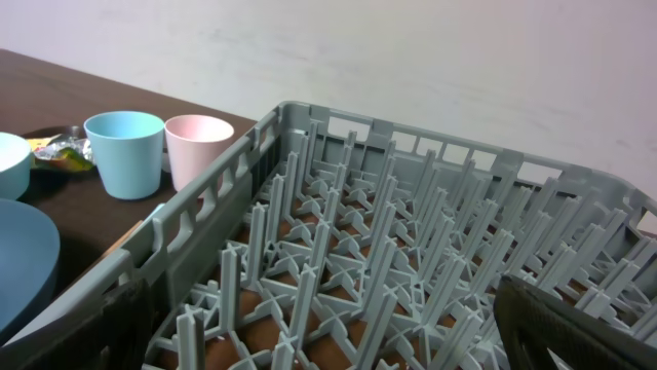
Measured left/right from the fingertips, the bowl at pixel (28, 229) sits 24.0 centimeters left.
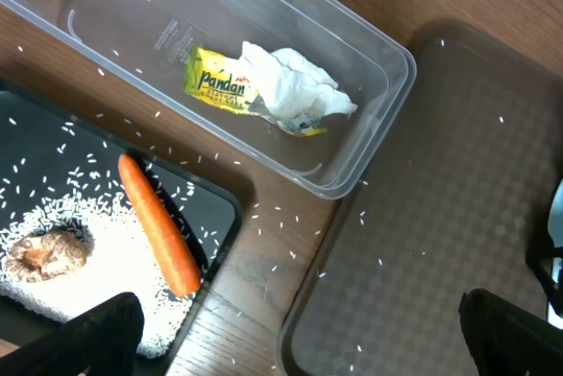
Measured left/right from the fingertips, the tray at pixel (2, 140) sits 27.7 centimeters left.
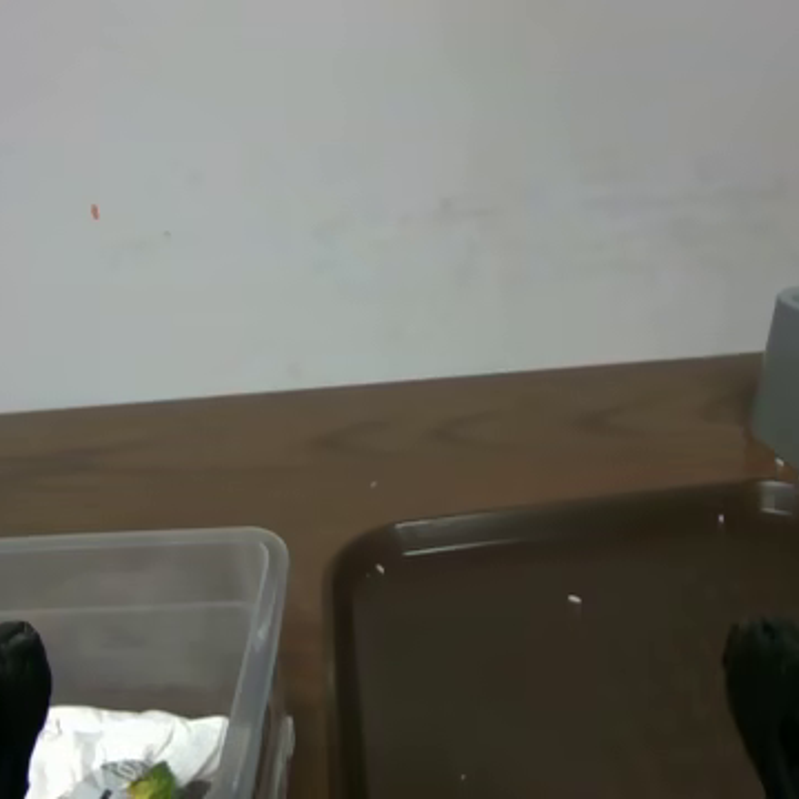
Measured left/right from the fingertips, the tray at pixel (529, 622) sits 6.9 centimeters right.
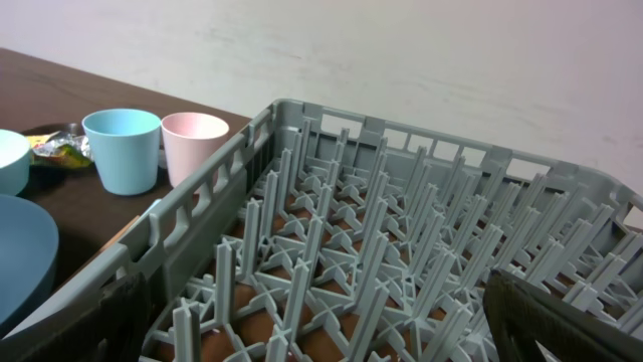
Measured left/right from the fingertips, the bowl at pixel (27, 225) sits 24.0 centimeters left.
